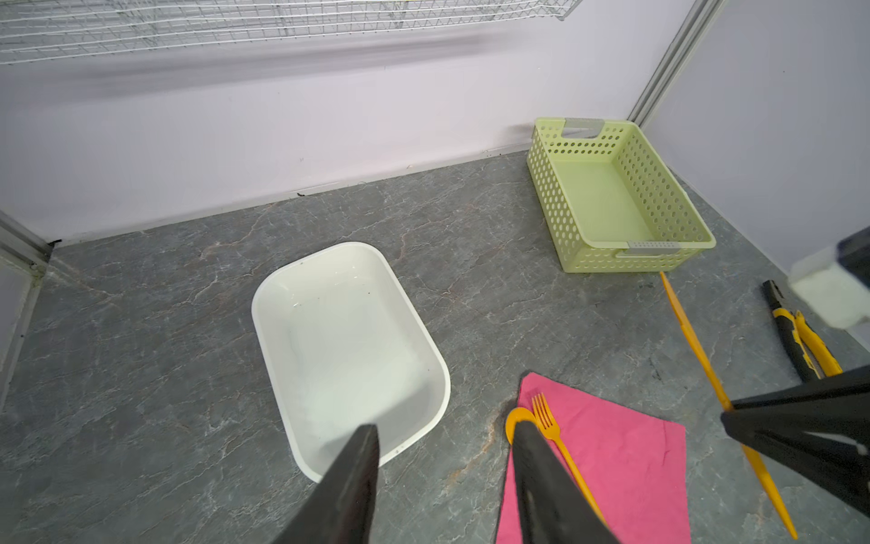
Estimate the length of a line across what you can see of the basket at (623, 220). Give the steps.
Physical size ≈ 29.4 cm
Edge pixels: (593, 119), (644, 271)
Size in pixels = √((644 - 593)² + (271 - 119)²) = 160 px
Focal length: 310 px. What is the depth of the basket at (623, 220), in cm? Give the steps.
Depth = focal length · physical size / size in pixels = 310 · 29.4 / 160 = 57.0 cm
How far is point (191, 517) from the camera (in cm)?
30.1
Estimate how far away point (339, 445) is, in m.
0.339
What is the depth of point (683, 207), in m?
0.497
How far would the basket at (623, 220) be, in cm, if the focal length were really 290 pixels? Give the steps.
Depth = focal length · physical size / size in pixels = 290 · 29.4 / 160 = 53.3 cm
